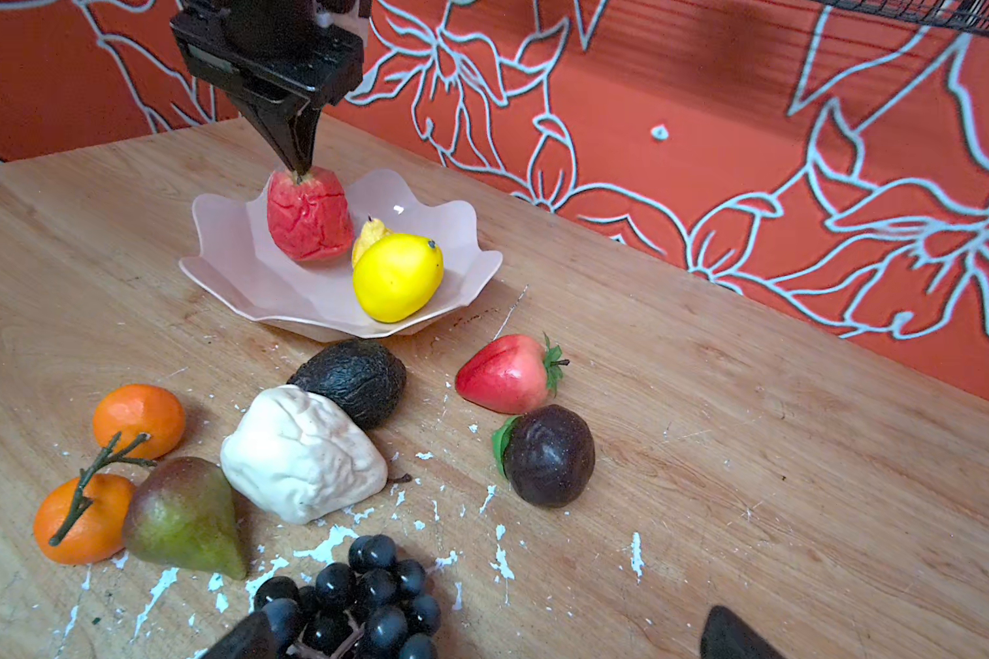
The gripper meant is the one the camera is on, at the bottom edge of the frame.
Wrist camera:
For the jaws to reach the small yellow fruit located at x=375, y=230, they need to travel eleven centimetres to the left, three centimetres up and thirty-five centimetres forward.
For the fingertips to be even with the pear located at x=179, y=520, the arm must advance ten centimetres.
In gripper coordinates, the offset from the fingertips to the lemon located at x=396, y=275 is eight centimetres to the left, zero centimetres up and twenty-nine centimetres forward.
In the photo, the pear located at x=179, y=520 is found to the left of the gripper.
The sideways correction needed to align the end effector with the dark round fruit located at x=419, y=654 is three centimetres to the left.
